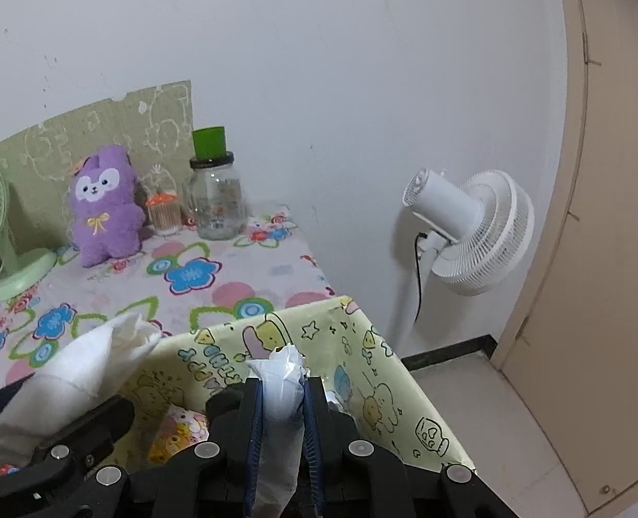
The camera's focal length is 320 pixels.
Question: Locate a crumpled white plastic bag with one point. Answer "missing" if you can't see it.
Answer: <282, 393>

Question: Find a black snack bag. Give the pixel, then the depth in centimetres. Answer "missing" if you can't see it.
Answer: missing

